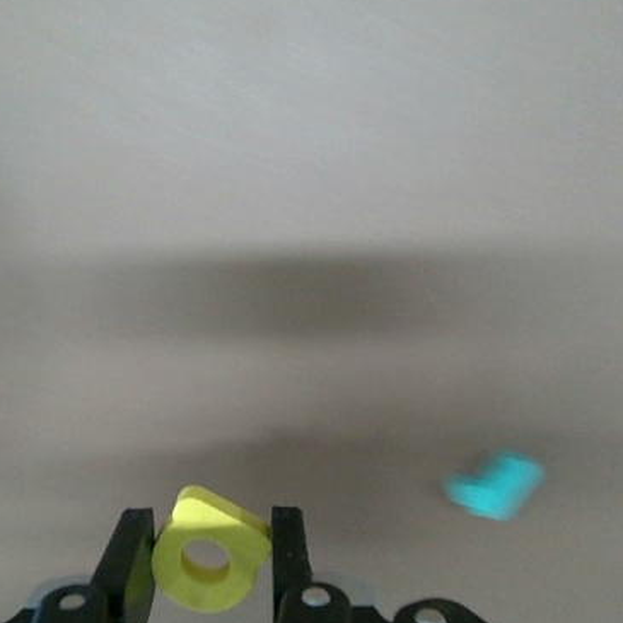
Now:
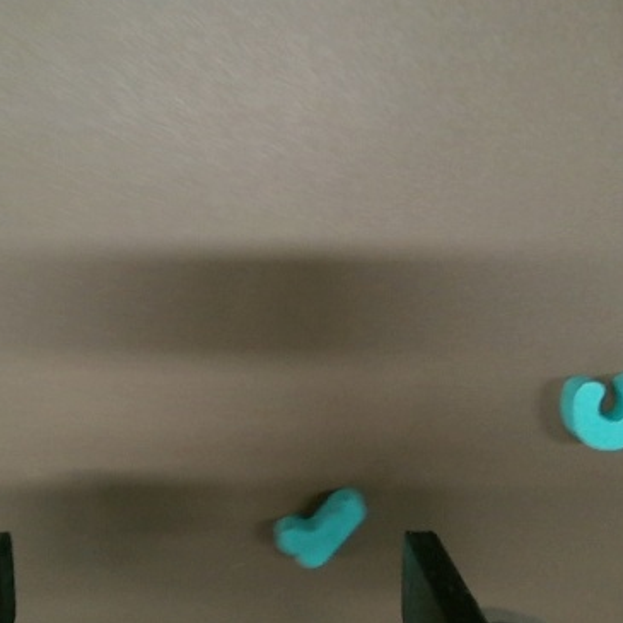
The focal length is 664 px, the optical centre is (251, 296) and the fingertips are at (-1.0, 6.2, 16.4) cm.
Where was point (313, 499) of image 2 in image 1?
[472, 458]
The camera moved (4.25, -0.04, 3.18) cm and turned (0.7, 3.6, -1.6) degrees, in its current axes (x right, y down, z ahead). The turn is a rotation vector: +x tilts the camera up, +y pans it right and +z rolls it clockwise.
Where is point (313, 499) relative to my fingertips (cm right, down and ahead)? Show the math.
In image 1: (472, 458)
Lens distortion: small
Without the rotation = (472, 458) rotated by (-0.7, -3.6, 1.6) degrees = (423, 469)
Disparity in x = 423 - 313 = 110 px
Pixels from centre = 423 - 251 = 172 px
Depth = (focal length * move right - pixels from centre * move ahead) / disparity = (664 * 4.25 - 172 * 3.18) / 110 = (2822 - 546.96) / 110 = 2275.04 / 110 = 20.7 cm
Right of the camera = (x - centre x) * depth / focal length = (313 - 251) * 20.7 / 664 = 1.9 cm
Down from the camera = (y - centre y) * depth / focal length = (499 - 296) * 20.7 / 664 = 6.3 cm
From the fingertips = (right, down, depth) - fingertips = (1.9, 6.3, 20.7) - (-1.0, 6.2, 16.4) = (2.9, 0.1, 4.3) cm
Between the fingers? no
